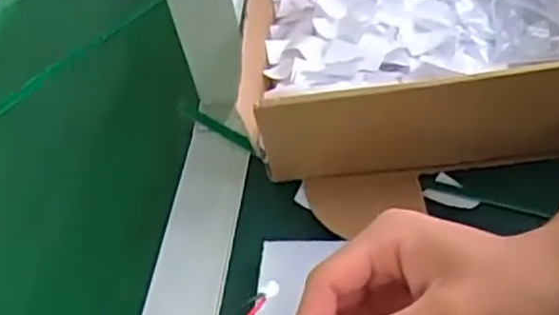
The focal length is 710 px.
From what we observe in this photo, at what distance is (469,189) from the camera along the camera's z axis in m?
0.402

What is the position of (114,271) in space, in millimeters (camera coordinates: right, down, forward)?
(-155, 108, 719)

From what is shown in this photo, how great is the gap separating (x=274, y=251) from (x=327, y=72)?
116mm

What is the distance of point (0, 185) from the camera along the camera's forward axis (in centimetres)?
68.5

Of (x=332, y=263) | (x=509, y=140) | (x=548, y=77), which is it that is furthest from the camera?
(x=509, y=140)

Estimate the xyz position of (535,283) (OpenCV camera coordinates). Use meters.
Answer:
(0.105, 0.051, 0.283)

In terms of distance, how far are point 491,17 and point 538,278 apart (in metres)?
0.194

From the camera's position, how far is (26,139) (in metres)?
0.658

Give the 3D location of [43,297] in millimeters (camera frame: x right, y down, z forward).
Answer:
(-224, 133, 731)

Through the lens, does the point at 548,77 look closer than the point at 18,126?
Yes

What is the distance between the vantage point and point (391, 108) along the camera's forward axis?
37.5cm

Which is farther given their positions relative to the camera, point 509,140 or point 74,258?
point 74,258

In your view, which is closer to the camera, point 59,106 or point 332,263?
point 332,263

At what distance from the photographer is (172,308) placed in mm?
385

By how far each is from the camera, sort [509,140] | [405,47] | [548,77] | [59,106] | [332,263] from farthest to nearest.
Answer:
[59,106], [405,47], [509,140], [548,77], [332,263]

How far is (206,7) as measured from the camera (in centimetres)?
42.6

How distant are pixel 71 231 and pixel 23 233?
44 millimetres

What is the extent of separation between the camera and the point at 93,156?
0.661m

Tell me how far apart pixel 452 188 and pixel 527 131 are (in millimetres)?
54

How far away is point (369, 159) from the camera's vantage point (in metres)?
0.411

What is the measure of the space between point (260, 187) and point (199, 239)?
0.154ft

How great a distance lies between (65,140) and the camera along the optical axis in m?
0.654

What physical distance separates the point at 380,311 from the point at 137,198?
0.405 m
